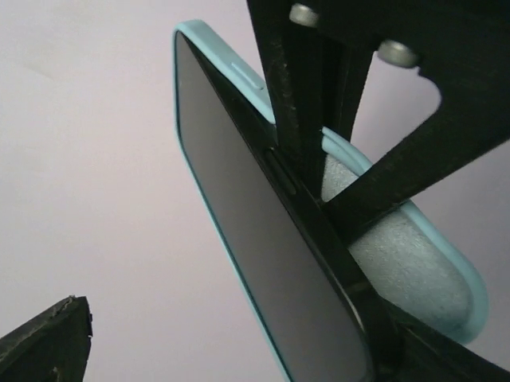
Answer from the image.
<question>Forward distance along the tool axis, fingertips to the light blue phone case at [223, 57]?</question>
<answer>about 55mm</answer>
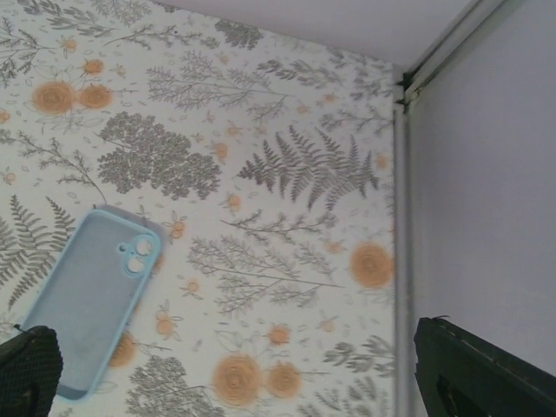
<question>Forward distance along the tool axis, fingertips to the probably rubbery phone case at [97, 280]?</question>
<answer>about 193mm</answer>
